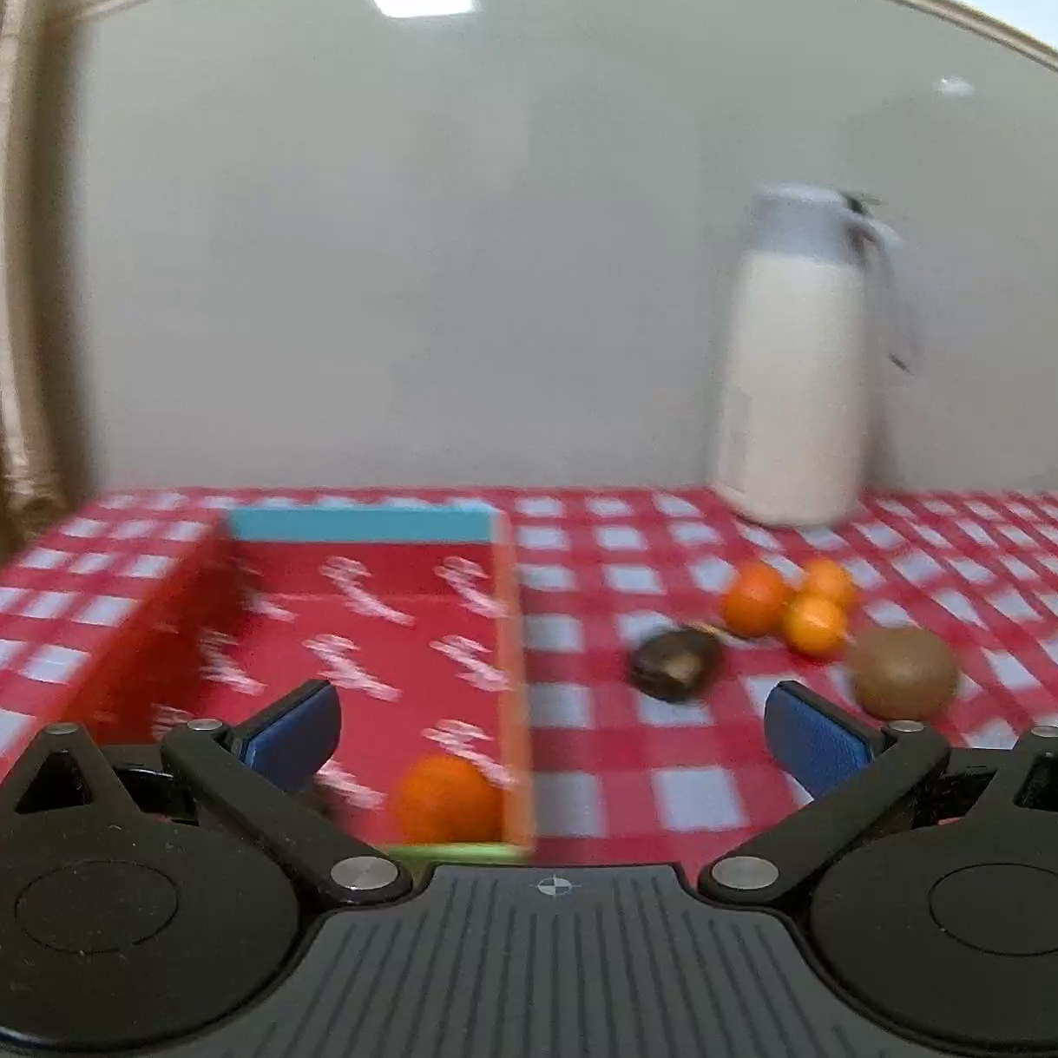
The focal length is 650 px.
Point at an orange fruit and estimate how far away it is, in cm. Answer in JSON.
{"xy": [751, 609], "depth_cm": 33.6}
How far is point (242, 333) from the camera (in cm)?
54.4
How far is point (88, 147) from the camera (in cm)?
44.9
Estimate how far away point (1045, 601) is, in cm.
37.6
